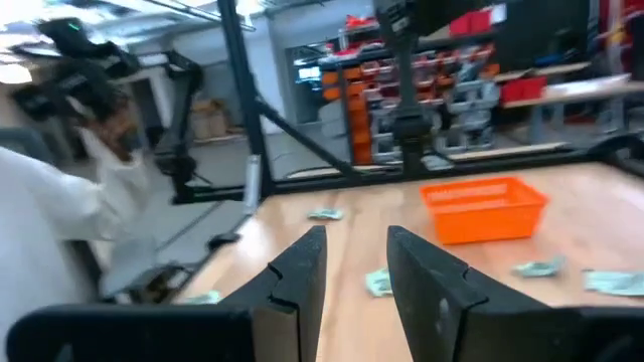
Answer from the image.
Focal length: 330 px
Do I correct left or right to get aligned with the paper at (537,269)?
Right.
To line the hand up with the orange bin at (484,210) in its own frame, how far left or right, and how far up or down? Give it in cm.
Right: 19.8 cm, then down: 12.8 cm.
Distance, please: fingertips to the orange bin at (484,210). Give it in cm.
About 37.5 cm.
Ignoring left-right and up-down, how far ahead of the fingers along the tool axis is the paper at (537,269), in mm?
About 214 mm.
